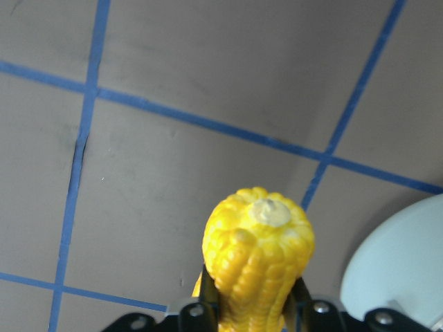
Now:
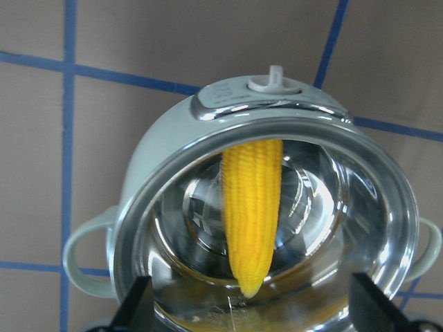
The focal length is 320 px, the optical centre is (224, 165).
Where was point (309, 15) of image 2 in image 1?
out of view
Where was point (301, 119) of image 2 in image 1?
out of view
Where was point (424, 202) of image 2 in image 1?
out of view
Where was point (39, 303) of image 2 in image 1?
out of view
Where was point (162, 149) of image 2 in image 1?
out of view
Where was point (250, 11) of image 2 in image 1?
out of view
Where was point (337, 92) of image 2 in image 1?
out of view
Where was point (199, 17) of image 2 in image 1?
out of view
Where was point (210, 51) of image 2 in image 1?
out of view
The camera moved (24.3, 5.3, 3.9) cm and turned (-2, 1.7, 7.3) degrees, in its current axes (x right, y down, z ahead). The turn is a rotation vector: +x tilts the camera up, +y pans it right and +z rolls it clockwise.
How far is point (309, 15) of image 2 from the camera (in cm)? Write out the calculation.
Match in image 1: out of view, so can't triangulate
Depth by eye ≈ 30.0 cm
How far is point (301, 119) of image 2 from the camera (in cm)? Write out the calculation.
Match in image 1: out of view, so can't triangulate
Depth by eye ≈ 20.1 cm
